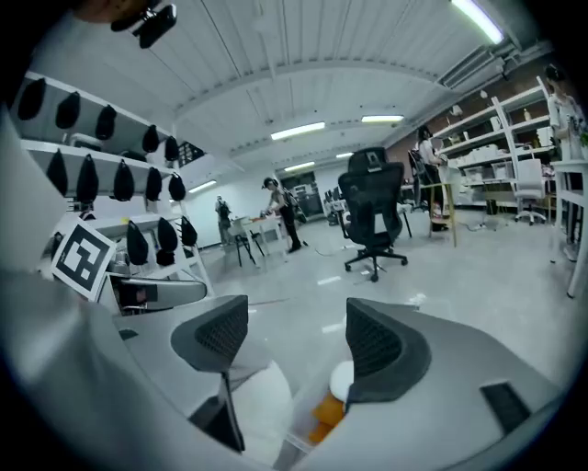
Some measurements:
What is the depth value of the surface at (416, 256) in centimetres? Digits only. 124
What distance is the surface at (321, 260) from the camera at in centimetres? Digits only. 198
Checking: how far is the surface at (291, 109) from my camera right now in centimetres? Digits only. 245
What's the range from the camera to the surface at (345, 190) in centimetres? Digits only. 101
